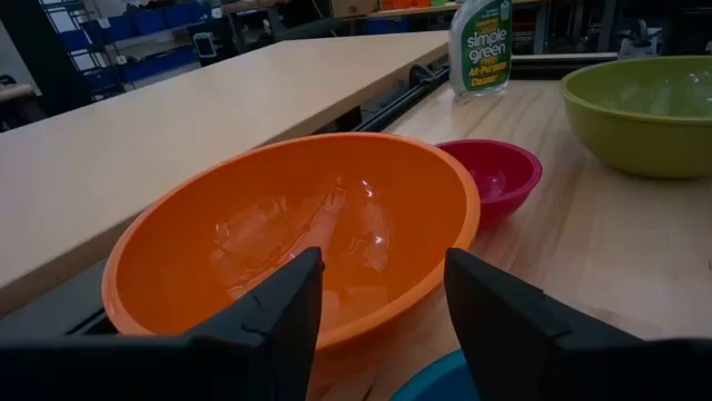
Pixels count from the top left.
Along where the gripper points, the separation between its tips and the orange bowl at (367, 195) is 18.8 cm.
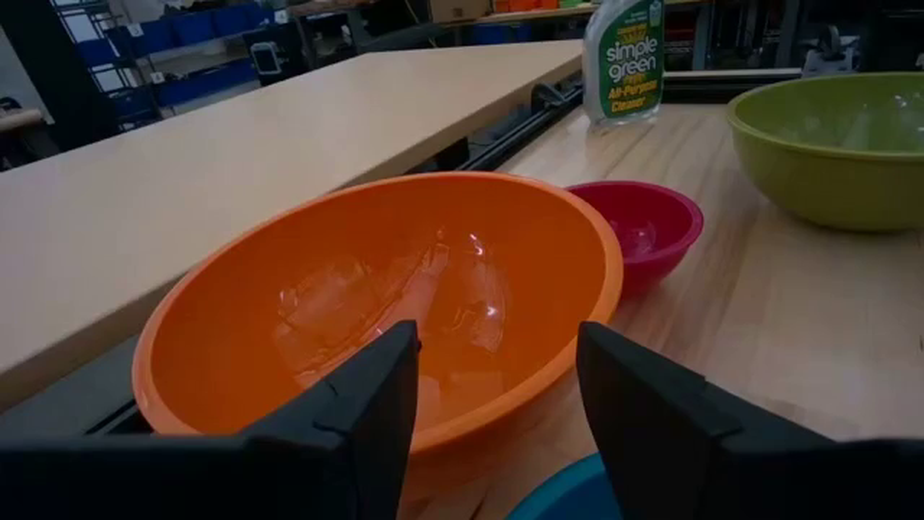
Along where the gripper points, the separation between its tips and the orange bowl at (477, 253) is 18.8 cm.
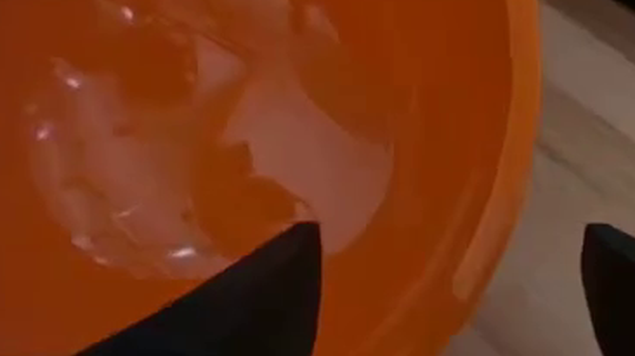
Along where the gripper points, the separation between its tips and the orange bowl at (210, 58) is 12.7 cm.
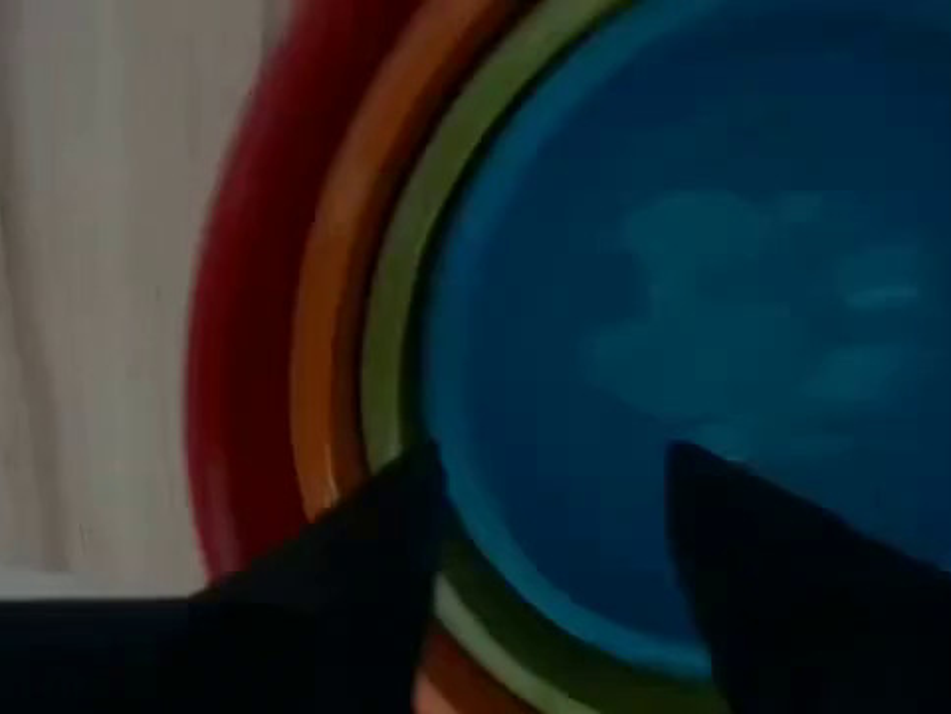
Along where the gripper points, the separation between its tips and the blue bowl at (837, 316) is 7.3 cm.
